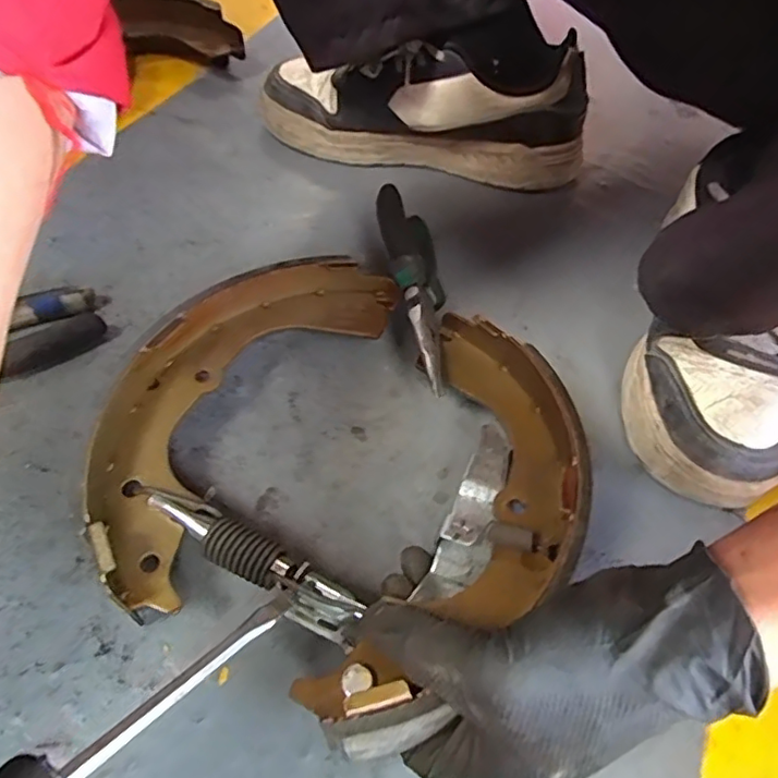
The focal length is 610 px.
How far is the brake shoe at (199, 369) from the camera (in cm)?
35.2
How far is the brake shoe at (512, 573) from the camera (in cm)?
29.7
